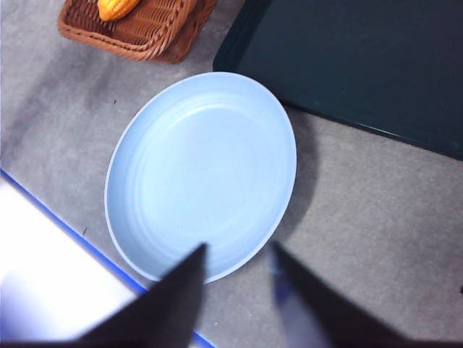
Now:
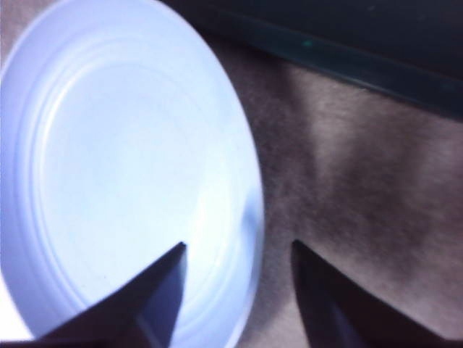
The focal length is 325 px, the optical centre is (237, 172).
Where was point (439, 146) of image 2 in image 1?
[372, 144]
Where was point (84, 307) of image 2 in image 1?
[164, 245]
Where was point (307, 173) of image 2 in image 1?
[315, 158]
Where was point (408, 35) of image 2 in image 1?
[360, 103]
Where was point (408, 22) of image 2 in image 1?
[360, 98]
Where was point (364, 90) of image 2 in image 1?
[342, 123]
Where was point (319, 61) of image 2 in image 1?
[323, 111]
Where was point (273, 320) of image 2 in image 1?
[293, 233]
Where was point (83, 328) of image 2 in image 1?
on the gripper
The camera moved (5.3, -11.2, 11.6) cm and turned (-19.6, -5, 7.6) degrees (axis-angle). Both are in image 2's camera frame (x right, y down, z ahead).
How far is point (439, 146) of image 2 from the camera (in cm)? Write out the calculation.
In image 1: (372, 144)
Lens distortion: small
With the camera's turn undone = (372, 144) rotated by (19.6, 5, -7.6) degrees = (410, -4)
Shift in y = -4 - 146 = -150 px
Pixels from centre = -4 - 172 = -176 px
Depth = (focal length * move down - pixels from centre * move ahead) / shift = (325 * (-11.2) - (-176) * 11.6) / (-150) = (-3640 - (-2041.6)) / (-150) = -1598.4 / (-150) = 10.7 cm
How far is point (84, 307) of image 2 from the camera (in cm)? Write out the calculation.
In image 1: (164, 245)
Lens distortion: small
With the camera's turn undone = (164, 245) rotated by (19.6, 5, -7.6) degrees = (197, 139)
Shift in y = 139 - 307 = -168 px
Pixels from centre = 139 - 172 = -33 px
Depth = (focal length * move down - pixels from centre * move ahead) / shift = (325 * (-11.2) - (-33) * 11.6) / (-168) = (-3640 - (-382.8)) / (-168) = -3257.2 / (-168) = 19.4 cm
